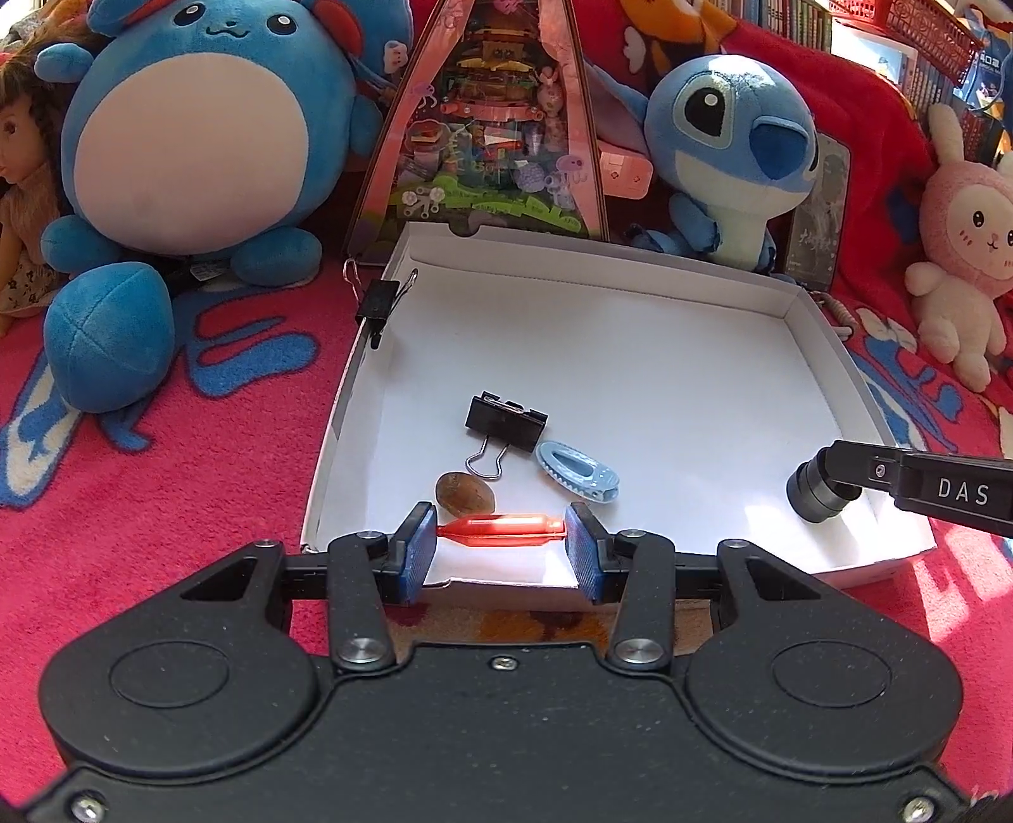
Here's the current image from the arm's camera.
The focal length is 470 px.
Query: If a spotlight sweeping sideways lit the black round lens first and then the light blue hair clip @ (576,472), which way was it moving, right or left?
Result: left
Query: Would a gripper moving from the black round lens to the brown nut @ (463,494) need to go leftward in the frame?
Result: yes
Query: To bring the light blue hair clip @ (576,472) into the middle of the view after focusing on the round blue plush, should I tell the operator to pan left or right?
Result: right
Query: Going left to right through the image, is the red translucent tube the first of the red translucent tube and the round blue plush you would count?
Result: no
